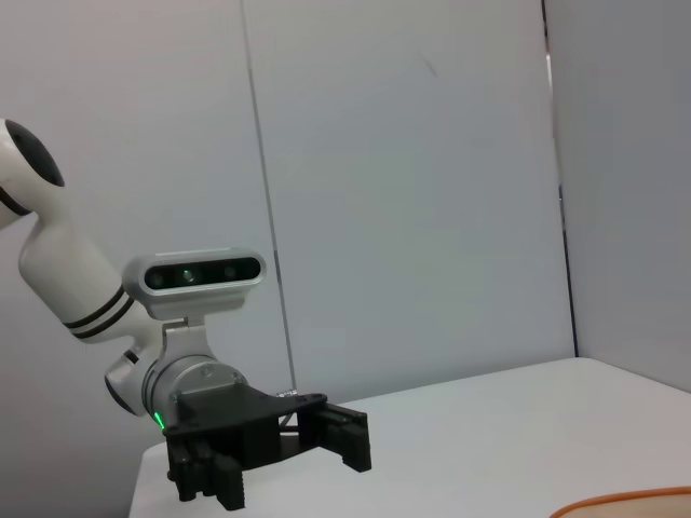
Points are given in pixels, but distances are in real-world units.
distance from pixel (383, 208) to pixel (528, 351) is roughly 29 centimeters
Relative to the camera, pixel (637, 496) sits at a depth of 51 centimeters.
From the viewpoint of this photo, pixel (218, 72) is 81 centimeters away.
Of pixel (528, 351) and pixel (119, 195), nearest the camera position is pixel (119, 195).
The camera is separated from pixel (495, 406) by 77 centimeters.
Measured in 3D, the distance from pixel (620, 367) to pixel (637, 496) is 36 centimeters.
